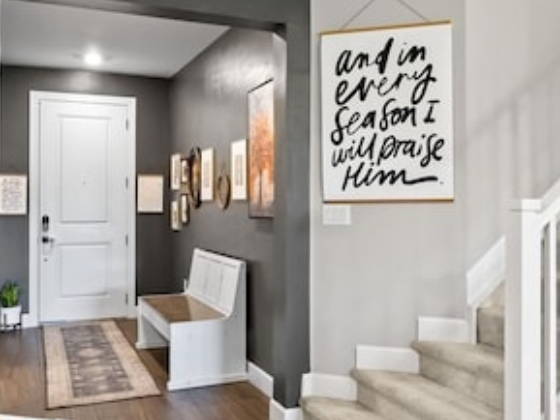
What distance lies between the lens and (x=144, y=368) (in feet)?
15.8

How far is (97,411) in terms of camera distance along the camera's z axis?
3.87 meters

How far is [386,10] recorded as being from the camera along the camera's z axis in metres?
3.39

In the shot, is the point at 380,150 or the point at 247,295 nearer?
the point at 380,150

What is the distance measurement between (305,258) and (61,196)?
398cm

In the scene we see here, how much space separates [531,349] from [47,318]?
5.64 meters

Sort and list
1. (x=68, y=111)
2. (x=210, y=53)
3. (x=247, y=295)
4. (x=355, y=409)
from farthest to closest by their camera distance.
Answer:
(x=68, y=111) → (x=210, y=53) → (x=247, y=295) → (x=355, y=409)

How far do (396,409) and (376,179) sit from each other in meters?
1.22

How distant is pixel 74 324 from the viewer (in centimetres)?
652

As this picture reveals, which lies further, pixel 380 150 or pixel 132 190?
pixel 132 190

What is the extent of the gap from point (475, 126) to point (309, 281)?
1277 millimetres

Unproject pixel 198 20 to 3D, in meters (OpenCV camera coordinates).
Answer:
(-0.43, -1.03, 3.37)

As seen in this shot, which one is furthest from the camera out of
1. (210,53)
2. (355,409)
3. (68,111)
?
(68,111)

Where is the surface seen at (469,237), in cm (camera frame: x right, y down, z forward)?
(104, 15, 326)

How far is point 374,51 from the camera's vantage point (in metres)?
3.39

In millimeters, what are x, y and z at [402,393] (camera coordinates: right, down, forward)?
(607, 908, 2980)

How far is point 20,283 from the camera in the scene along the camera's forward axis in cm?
648

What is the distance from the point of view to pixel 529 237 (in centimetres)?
196

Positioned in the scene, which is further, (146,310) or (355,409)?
(146,310)

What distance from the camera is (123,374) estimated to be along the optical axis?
4.65 metres

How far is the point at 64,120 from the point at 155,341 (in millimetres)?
2655

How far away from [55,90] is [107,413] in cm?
396

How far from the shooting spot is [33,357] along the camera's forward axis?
17.1 feet
